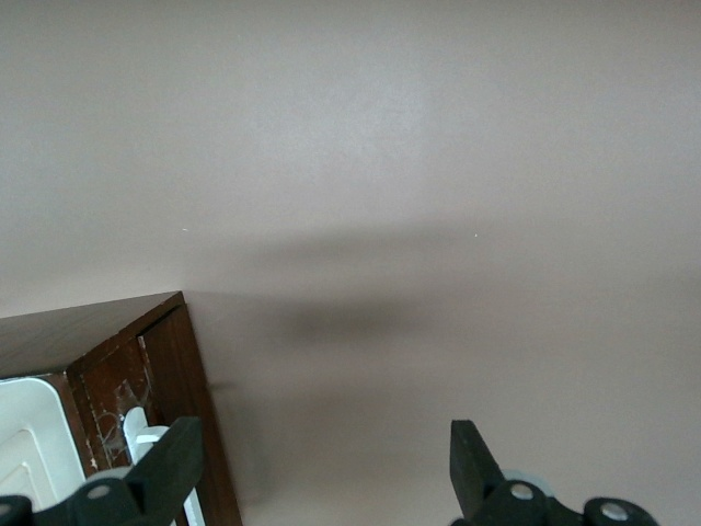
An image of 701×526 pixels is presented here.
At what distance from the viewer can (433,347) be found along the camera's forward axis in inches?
20.34

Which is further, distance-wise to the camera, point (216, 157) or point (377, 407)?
point (377, 407)

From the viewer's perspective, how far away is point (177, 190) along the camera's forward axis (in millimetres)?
470

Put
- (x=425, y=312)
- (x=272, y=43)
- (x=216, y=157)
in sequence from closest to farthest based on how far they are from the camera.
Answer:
(x=272, y=43) → (x=216, y=157) → (x=425, y=312)

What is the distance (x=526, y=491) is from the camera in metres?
0.100

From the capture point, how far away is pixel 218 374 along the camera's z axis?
0.524 meters

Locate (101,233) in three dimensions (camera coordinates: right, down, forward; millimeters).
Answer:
(-288, -41, 482)

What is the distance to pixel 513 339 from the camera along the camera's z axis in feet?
1.687

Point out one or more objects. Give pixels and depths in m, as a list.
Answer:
- handle (140,433): 0.360 m
- drawer (165,384): 0.428 m

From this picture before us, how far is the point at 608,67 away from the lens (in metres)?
0.440

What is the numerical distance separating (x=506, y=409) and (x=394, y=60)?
43.3 centimetres

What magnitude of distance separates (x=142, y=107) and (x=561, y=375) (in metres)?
0.575

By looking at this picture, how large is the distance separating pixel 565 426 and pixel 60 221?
2.168 ft

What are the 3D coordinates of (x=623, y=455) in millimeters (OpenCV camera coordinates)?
(355, 244, 555)

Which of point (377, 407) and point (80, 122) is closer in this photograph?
point (80, 122)

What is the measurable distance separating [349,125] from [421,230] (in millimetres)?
139

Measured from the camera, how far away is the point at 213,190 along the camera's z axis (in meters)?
0.470

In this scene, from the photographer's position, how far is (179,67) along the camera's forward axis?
0.439 metres
